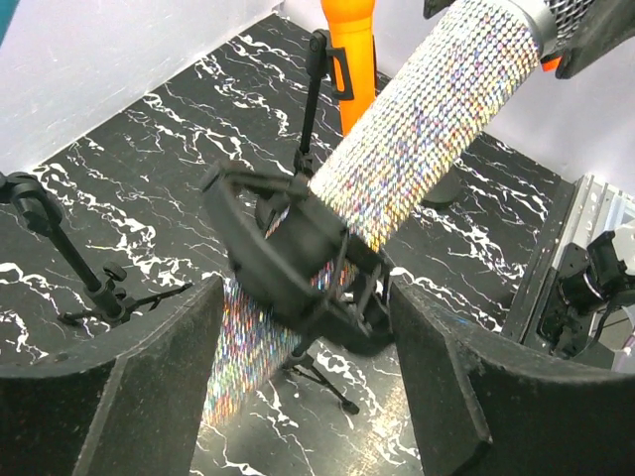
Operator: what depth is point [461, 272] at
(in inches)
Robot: 24.0 in
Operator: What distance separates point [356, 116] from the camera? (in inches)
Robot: 14.2 in
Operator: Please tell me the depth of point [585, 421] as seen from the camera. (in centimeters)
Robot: 3.4 cm
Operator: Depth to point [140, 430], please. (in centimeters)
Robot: 5.7 cm
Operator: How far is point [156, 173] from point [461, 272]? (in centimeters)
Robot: 50.5 cm
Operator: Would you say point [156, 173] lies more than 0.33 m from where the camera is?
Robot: Yes
